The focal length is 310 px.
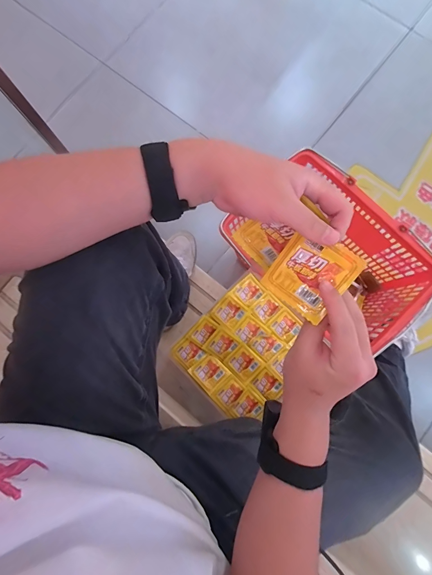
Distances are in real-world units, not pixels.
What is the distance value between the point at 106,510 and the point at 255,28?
4.711 ft

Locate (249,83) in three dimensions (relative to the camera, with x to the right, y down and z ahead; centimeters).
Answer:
(12.1, -73.5, 110.1)

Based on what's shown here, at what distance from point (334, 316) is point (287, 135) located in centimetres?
101.3

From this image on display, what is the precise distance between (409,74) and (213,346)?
123.3 cm

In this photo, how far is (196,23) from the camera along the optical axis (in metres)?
1.116

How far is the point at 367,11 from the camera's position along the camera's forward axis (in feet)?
3.865

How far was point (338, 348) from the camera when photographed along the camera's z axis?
259 mm

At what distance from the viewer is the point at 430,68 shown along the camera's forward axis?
1.122 m

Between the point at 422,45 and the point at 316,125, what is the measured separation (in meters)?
0.539

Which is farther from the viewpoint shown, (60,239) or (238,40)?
(238,40)

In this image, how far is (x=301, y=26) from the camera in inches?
44.84

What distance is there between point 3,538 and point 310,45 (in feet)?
4.841

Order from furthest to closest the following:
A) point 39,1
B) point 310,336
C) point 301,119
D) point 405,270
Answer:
point 39,1 → point 301,119 → point 405,270 → point 310,336

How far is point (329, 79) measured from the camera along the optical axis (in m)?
1.097

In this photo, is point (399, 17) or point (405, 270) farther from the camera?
point (399, 17)

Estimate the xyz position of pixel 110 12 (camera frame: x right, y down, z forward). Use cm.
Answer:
(-52.2, -136.8, 152.1)

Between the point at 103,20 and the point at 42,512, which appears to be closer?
the point at 42,512

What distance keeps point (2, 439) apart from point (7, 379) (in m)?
0.129

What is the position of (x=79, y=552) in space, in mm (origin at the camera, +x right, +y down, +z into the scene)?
(-95, 185, 214)

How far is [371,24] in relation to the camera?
1.163 meters

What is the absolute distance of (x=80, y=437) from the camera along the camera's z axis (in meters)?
0.329

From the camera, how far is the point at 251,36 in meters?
1.111

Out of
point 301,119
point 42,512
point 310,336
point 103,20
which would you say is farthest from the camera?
point 103,20
